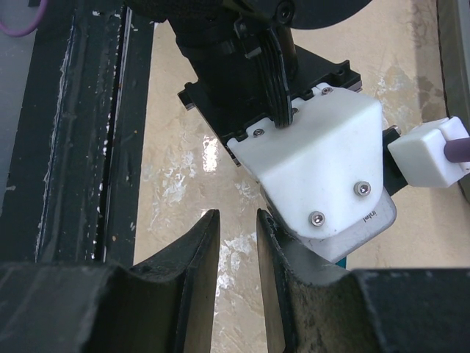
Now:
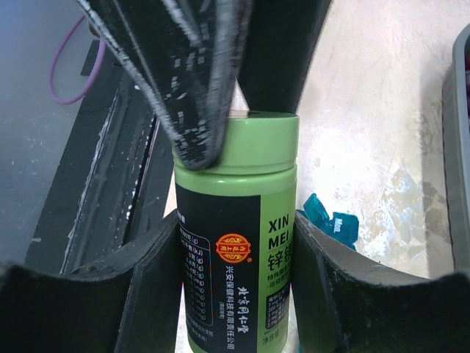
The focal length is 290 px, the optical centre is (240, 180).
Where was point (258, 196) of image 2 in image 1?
moved
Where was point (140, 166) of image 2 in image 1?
[111, 98]
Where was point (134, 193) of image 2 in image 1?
[108, 127]
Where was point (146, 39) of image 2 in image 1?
moved
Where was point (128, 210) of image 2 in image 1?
[105, 146]
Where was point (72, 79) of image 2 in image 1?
[20, 12]
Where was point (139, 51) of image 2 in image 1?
moved
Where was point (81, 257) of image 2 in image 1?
[62, 199]
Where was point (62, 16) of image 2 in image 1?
out of view
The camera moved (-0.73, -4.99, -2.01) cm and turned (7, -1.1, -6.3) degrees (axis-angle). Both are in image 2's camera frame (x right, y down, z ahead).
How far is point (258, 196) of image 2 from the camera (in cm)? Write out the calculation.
Same point in image 1: it moved, so can't triangulate
Estimated depth ≈ 9.9 cm
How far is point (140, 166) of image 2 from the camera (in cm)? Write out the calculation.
Same point in image 1: (111, 98)
Lens distortion: small
With the camera's turn undone = (111, 98) rotated by (-7, 1.1, 6.3) degrees = (129, 123)
Shift in y = 123 - 166 = -43 px
Pixels from centre = 123 - 180 = -57 px
Depth = (focal length · move down - pixels from centre · move ahead) / shift = (290 · (-4.99) - (-57) · (-2.01)) / (-43) = (-1447.1 - 114.57) / (-43) = -1561.67 / (-43) = 36.3 cm
